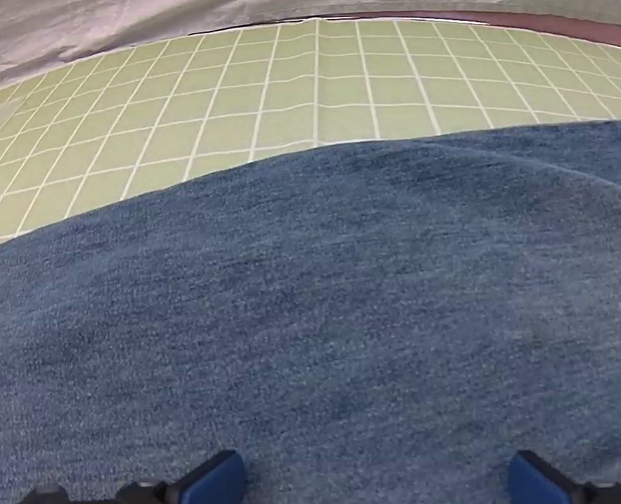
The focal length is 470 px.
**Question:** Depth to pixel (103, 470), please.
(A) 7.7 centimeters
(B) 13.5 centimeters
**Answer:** (B) 13.5 centimeters

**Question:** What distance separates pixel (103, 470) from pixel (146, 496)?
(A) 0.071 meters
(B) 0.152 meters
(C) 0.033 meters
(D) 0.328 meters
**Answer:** (A) 0.071 meters

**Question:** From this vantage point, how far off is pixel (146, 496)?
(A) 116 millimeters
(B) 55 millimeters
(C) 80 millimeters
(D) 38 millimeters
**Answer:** (C) 80 millimeters

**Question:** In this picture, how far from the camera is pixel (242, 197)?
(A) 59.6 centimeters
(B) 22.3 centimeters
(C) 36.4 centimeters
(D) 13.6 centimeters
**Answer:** (B) 22.3 centimeters

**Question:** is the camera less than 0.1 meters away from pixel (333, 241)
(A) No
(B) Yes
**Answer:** (A) No

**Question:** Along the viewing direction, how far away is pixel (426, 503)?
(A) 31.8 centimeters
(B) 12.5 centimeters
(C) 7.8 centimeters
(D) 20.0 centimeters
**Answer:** (B) 12.5 centimeters

